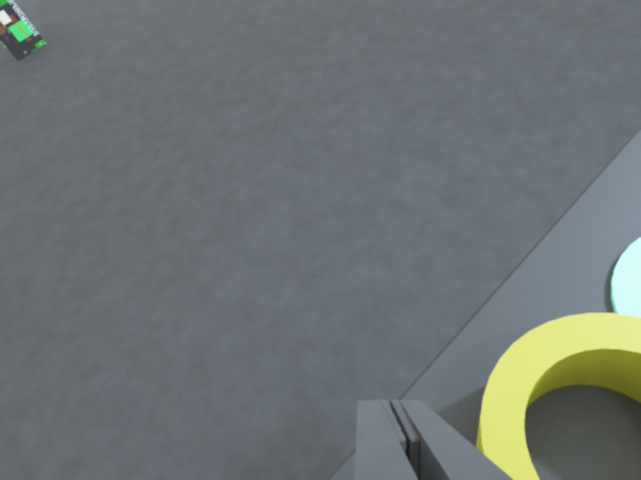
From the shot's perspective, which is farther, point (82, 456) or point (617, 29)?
point (617, 29)

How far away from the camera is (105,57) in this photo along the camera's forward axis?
226.7 centimetres

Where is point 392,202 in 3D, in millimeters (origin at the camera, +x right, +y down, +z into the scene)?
(207, -109, 1364)

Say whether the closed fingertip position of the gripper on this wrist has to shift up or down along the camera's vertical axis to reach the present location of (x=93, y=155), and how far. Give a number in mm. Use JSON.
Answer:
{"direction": "up", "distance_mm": 378}

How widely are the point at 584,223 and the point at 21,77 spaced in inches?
108.56

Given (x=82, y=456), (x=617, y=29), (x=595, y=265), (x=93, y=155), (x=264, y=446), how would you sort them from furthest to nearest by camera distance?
(x=93, y=155) → (x=617, y=29) → (x=82, y=456) → (x=264, y=446) → (x=595, y=265)

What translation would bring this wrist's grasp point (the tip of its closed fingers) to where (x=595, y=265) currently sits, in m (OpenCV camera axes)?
(0.141, -0.035, 0.142)

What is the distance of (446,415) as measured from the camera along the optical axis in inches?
9.71

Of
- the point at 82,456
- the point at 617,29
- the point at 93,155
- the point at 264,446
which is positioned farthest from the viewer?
the point at 93,155

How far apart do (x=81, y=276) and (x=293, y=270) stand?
69.7cm

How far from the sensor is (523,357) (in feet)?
0.682

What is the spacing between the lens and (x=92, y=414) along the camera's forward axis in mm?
1195

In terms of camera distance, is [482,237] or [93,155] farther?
[93,155]

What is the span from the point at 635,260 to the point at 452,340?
11.3cm

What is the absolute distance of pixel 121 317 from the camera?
135.0 cm

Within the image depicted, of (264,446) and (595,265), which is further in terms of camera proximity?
(264,446)

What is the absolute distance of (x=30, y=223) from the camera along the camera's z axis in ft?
5.522

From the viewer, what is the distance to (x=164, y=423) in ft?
3.730

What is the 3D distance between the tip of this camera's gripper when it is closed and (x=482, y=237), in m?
1.170

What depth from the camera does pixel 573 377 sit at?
232 millimetres

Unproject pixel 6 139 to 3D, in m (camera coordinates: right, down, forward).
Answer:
(-1.363, -0.437, 2.046)

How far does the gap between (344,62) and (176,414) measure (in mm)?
1361

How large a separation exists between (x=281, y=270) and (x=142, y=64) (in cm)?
140.4

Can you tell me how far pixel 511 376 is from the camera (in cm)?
20.5

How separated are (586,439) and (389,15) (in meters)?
1.977

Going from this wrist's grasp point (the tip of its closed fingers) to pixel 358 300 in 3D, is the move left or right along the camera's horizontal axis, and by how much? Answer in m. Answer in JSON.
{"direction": "right", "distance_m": 0.077}

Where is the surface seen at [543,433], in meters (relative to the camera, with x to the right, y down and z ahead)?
(0.110, 0.095, 0.232)
